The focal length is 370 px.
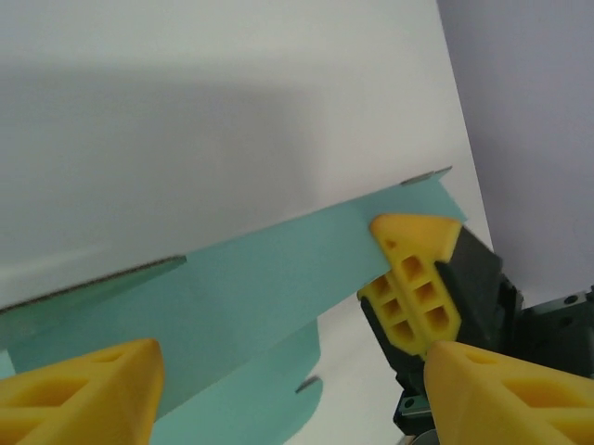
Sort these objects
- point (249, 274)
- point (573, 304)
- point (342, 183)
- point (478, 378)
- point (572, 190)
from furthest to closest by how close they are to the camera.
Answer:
point (572, 190) > point (342, 183) > point (573, 304) > point (249, 274) > point (478, 378)

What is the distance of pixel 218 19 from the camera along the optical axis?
31.7cm

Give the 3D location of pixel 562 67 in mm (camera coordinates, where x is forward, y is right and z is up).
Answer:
(523, 391, 226)

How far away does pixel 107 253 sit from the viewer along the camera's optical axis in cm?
24.8

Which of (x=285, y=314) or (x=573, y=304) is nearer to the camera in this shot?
(x=285, y=314)

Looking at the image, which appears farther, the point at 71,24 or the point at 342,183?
the point at 342,183

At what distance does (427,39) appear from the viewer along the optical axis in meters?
0.55

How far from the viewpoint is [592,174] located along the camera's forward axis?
1.761 feet

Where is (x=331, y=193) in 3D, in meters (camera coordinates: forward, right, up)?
(0.397, 0.041, 0.032)

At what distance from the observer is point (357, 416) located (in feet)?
1.32

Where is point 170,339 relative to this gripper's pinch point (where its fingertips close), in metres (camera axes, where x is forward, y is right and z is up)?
(0.015, -0.039, -0.001)

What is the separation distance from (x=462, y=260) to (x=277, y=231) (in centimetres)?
8.5

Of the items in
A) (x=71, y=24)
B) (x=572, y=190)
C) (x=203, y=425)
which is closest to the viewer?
(x=71, y=24)

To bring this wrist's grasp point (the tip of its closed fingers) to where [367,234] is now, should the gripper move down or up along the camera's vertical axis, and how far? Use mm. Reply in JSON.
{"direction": "up", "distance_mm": 29}

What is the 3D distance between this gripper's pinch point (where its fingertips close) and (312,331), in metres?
0.28

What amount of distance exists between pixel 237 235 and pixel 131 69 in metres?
0.15

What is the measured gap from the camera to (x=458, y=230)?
0.17m

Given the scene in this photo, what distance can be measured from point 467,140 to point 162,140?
53.4 centimetres

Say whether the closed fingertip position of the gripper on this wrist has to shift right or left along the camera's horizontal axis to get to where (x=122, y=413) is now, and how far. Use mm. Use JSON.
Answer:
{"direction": "left", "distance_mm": 37}

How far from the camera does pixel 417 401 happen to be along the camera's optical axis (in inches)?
7.31

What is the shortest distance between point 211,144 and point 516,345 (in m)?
0.25

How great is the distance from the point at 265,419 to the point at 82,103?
0.950ft

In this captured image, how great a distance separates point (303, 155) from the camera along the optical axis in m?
0.37

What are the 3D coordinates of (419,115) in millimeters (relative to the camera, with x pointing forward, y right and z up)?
(527, 184, 156)

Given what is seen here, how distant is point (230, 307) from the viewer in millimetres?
122

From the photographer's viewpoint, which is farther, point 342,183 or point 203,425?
point 342,183

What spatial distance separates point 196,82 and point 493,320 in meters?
0.27
